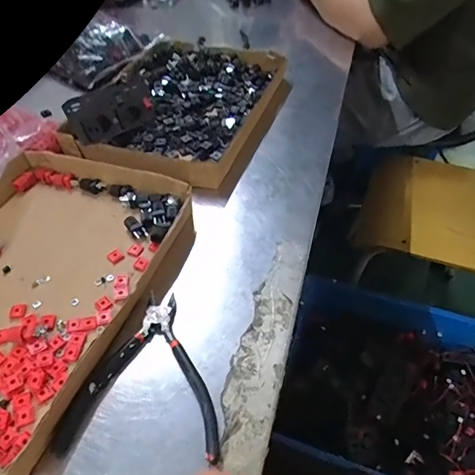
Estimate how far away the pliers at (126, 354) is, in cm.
34.6
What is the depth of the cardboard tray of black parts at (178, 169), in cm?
60.7
